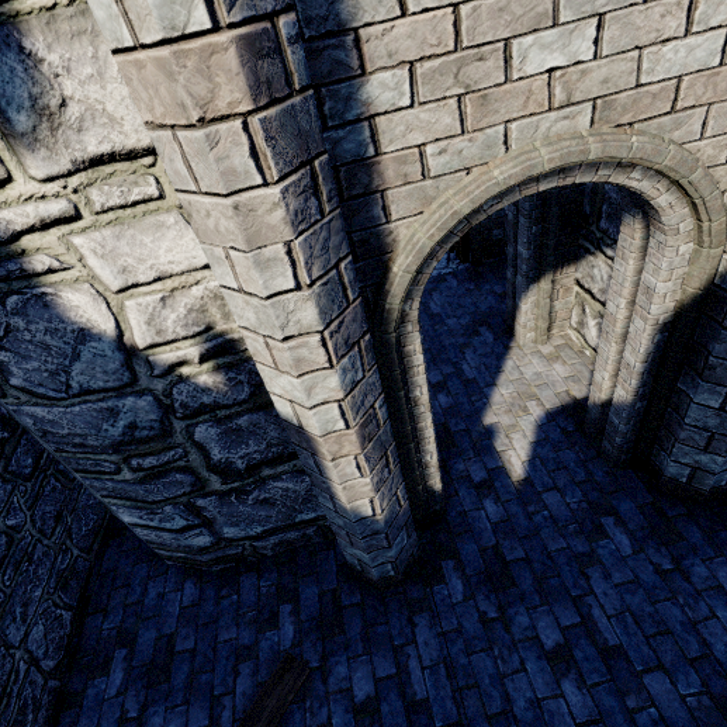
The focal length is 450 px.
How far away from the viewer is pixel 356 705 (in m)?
3.53

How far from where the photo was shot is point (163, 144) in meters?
1.67

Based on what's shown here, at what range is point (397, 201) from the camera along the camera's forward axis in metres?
2.36

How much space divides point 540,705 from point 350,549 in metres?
1.69

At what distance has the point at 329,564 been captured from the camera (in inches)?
171

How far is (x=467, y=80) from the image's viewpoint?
6.67 feet

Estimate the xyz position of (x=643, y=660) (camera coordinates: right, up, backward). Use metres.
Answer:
(2.04, -2.15, -3.39)

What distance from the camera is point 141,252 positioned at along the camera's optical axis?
7.72 ft

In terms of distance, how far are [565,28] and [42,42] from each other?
87.6 inches

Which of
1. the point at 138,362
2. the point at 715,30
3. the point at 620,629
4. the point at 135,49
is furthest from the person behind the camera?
the point at 620,629

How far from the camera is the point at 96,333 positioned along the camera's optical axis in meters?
2.62

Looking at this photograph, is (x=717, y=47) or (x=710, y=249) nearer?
(x=717, y=47)

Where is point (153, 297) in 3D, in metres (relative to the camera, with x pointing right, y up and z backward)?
(-1.18, 0.38, -2.53)

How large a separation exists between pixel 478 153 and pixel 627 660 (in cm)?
369

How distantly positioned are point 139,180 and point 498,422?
4.29 metres

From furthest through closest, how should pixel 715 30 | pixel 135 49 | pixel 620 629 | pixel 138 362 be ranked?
pixel 620 629 > pixel 138 362 > pixel 715 30 > pixel 135 49

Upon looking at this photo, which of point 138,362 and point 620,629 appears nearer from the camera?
point 138,362

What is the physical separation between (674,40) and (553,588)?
384 cm

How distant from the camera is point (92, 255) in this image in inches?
91.3

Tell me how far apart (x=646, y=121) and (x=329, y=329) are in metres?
2.00

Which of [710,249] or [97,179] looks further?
[710,249]

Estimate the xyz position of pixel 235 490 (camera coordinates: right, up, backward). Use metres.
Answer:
(-1.05, -1.03, -3.77)

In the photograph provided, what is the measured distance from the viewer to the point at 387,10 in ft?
5.94
